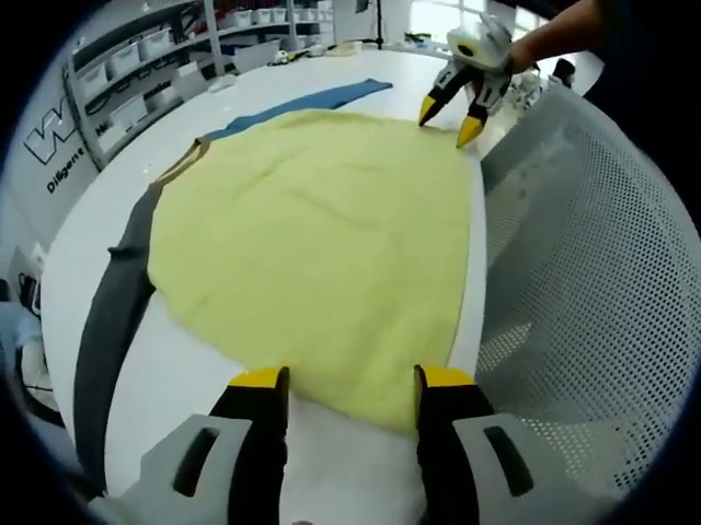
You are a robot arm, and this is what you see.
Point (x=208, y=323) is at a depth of 15 cm.
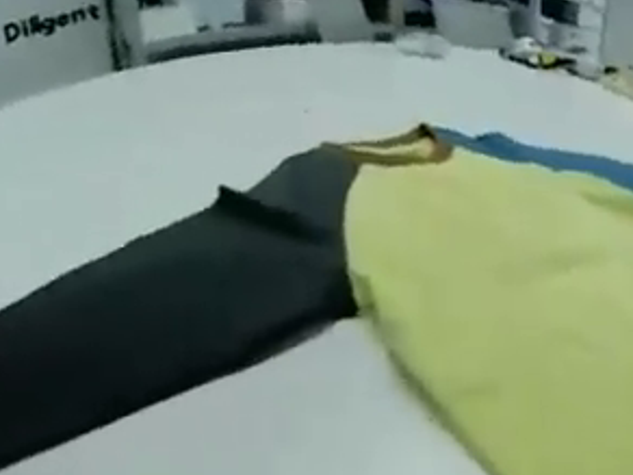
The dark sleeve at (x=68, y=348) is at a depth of 20 cm.
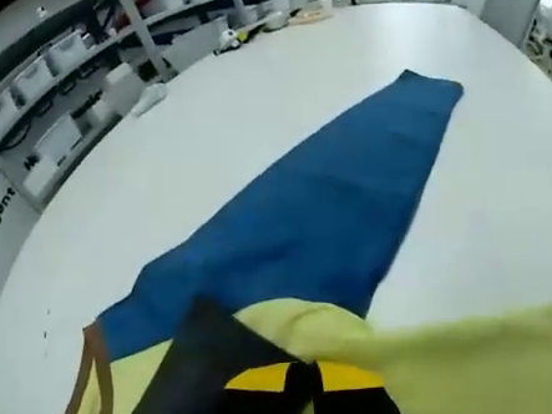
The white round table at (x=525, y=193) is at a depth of 13 cm.
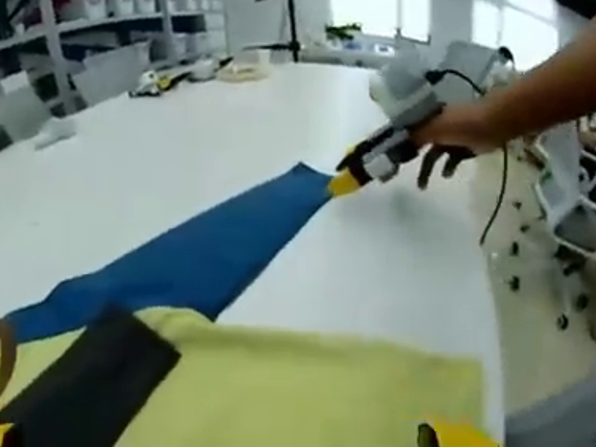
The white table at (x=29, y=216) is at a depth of 41 cm.
